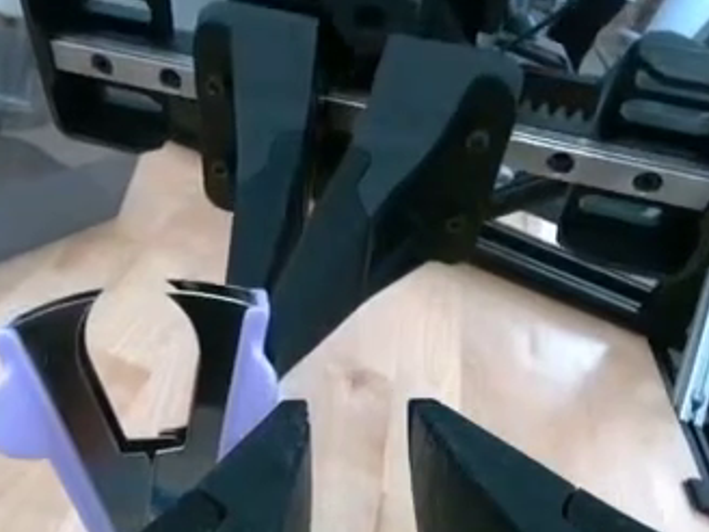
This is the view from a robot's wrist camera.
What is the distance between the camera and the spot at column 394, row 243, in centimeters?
Around 16.2 cm
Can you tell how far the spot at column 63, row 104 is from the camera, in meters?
Around 0.198 m
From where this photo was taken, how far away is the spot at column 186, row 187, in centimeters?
Around 56.1 cm
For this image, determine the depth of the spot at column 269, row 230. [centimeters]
Around 13.7 cm
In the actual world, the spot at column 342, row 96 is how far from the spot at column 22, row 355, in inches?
Around 4.0 in
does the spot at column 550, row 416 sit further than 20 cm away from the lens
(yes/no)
Yes
